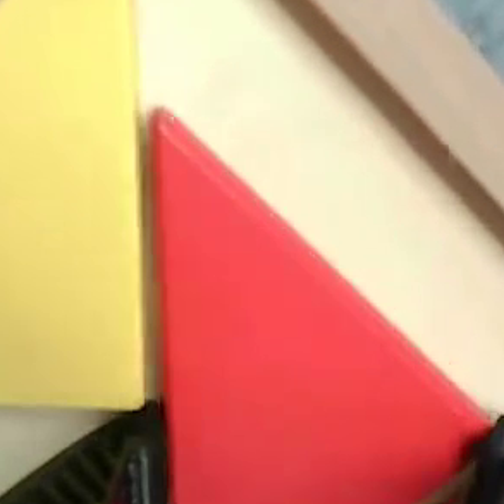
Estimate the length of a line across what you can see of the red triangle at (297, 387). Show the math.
Real size ≈ 4.0 cm
Endpoints: (165, 395), (448, 380)
Apparent size = √((448 - 165)² + (395 - 380)²) = 283 px
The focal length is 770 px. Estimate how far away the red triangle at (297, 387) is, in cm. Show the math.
Distance = focal length × real size / apparent size = 770 × 4.0 / 283 = 10.9 cm
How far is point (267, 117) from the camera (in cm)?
10.1
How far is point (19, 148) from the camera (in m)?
0.094
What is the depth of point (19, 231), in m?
0.098
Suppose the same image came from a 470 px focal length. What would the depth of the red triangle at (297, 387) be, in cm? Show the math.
Distance = focal length × real size / apparent size = 470 × 4.0 / 283 = 6.6 cm
